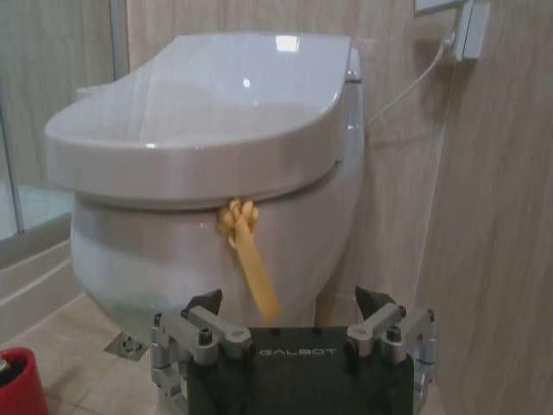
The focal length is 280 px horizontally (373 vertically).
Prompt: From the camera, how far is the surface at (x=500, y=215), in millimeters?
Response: 484 mm.

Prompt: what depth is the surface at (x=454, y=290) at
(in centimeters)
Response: Depth: 62.7 cm.

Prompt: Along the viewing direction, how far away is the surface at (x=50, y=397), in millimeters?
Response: It's roughly 587 mm from the lens.

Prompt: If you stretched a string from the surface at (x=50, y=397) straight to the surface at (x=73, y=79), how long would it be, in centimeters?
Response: About 68.8 cm apart.

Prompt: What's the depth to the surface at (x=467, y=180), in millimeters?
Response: The surface at (x=467, y=180) sits about 614 mm away.

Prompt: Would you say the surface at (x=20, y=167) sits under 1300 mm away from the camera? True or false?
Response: true

